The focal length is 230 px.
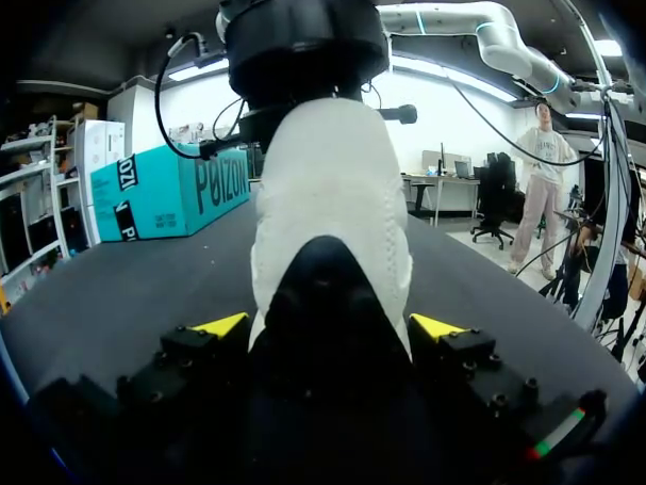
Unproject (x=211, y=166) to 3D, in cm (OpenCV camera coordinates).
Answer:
(-23.1, -15.5, 40.4)

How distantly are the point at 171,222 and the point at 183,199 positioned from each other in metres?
0.045

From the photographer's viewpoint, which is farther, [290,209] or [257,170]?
[257,170]

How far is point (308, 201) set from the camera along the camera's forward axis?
0.255 ft

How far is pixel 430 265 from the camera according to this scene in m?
0.212

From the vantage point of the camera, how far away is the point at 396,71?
97.78 inches

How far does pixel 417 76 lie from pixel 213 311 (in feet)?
12.495

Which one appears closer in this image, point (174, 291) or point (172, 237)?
point (174, 291)

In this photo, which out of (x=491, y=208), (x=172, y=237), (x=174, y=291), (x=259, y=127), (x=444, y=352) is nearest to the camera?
(x=444, y=352)

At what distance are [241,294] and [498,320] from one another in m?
0.202

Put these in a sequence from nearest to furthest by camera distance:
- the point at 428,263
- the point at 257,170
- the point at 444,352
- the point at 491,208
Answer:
the point at 444,352 < the point at 428,263 < the point at 491,208 < the point at 257,170

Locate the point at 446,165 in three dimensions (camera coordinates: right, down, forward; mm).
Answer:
(1904, -1181, 2946)

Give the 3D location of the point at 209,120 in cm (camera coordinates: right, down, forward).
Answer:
(-169.0, -178.8, 265.5)

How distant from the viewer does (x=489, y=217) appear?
6.766 feet

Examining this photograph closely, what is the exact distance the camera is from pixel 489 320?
0.398 feet

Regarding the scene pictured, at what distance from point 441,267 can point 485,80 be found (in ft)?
13.434

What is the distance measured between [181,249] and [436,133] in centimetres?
366.0

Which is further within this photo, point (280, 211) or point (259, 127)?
point (259, 127)

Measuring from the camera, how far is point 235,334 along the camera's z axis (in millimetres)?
88

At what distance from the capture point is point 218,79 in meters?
2.421

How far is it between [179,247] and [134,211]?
150mm

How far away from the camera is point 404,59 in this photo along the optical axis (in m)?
2.160

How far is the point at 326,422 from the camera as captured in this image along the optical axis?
72mm
